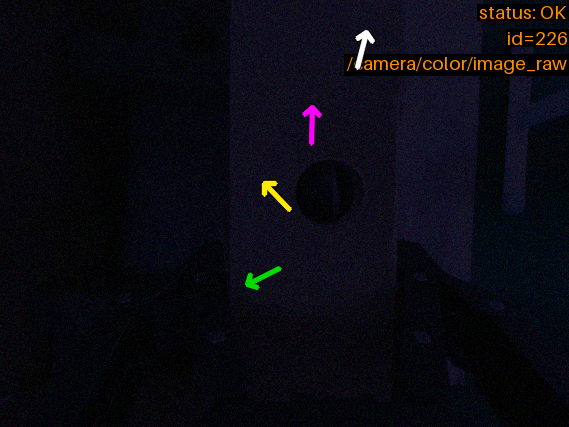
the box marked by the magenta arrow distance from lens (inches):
4.4
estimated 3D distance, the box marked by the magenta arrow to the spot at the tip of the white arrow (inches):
1.0
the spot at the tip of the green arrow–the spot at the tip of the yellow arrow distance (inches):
1.2
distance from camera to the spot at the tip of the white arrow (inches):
4.3
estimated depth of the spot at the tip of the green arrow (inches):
4.5
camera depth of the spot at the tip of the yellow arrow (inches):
4.4
